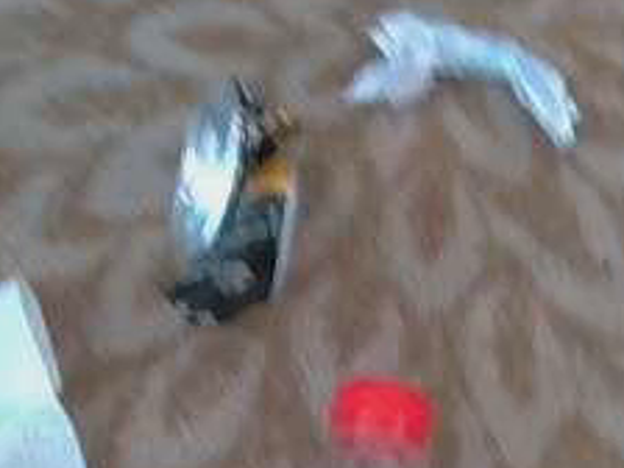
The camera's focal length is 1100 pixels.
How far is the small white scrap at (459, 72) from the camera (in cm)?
40.1
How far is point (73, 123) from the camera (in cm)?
39.7
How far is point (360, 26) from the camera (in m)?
0.41
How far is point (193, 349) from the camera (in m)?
0.38
